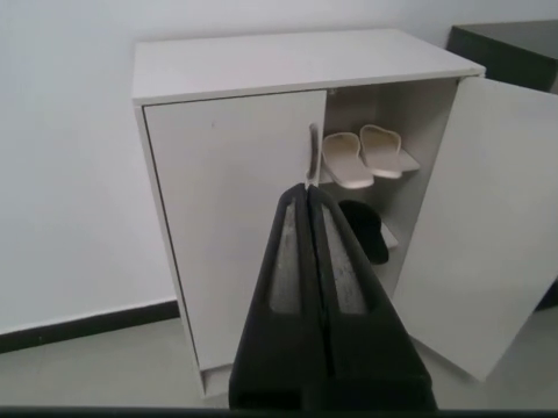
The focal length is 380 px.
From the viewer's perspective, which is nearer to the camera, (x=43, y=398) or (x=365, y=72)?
(x=365, y=72)

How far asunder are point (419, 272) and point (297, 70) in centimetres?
48.9

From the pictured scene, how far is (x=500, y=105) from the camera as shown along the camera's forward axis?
21.46 inches

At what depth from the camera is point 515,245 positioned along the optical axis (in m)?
0.621

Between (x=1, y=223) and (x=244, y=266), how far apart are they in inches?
20.41

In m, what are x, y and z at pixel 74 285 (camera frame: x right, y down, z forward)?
(-0.487, 0.181, 0.903)

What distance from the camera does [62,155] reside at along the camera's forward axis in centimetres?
71.5

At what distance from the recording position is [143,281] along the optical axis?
3.137 ft

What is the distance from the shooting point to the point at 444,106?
621 mm

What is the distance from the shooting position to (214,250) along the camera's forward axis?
0.598m

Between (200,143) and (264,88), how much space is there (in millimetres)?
105

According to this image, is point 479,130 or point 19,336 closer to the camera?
point 479,130

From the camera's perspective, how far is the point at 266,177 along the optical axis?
1.794ft

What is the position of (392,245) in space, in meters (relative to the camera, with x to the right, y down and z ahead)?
(0.246, 0.079, 0.833)

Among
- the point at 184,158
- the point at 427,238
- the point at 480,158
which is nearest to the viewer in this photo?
the point at 184,158

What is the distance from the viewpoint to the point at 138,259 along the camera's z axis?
91.1 centimetres

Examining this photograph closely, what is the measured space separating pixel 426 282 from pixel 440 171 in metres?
0.251

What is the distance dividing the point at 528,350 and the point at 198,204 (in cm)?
102.2

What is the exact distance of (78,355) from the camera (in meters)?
0.959

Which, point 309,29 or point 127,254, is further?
point 127,254

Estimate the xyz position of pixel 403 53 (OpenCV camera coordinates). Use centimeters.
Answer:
(18.9, -23.5, 58.2)

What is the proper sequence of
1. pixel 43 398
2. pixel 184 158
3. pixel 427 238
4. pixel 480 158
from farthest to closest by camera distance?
pixel 43 398 → pixel 427 238 → pixel 480 158 → pixel 184 158

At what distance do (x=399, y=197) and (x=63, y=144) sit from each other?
66.7 cm
